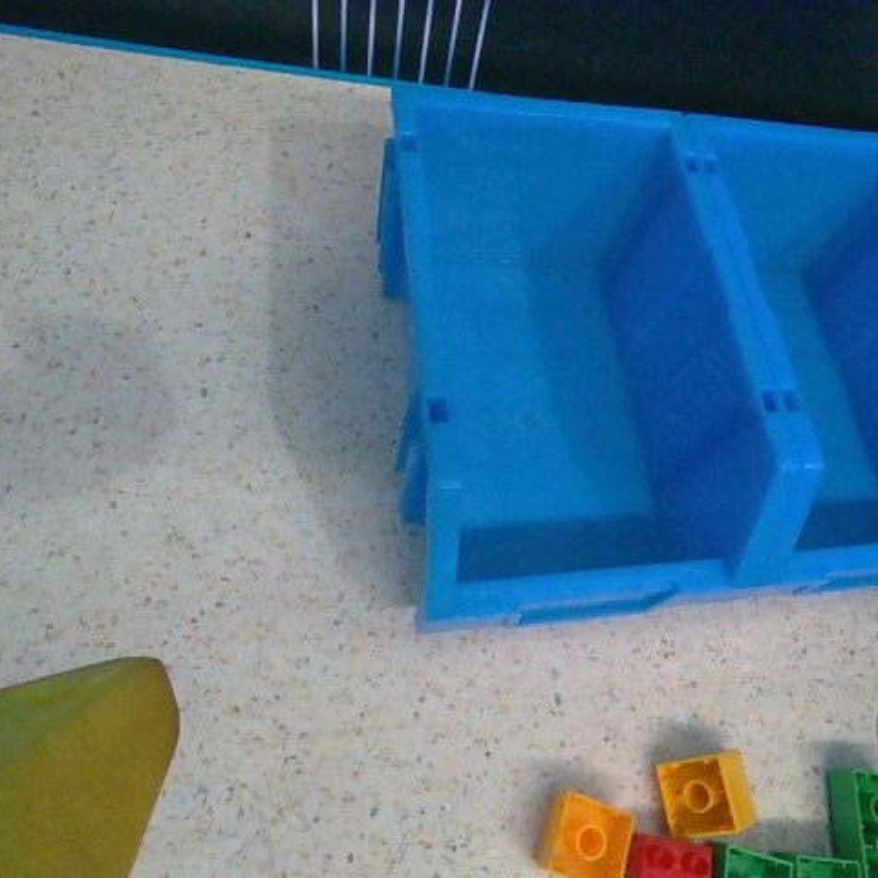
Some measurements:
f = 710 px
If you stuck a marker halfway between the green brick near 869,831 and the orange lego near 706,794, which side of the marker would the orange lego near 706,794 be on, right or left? left
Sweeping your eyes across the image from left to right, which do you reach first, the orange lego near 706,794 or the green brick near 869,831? the orange lego
